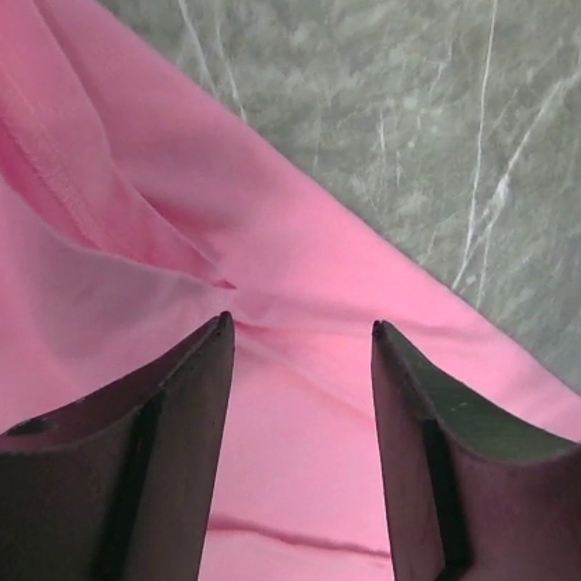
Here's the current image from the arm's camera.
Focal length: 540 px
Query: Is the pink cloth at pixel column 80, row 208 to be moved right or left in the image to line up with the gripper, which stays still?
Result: right
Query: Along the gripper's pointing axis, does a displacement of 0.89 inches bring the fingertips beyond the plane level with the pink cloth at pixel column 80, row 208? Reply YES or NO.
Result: NO
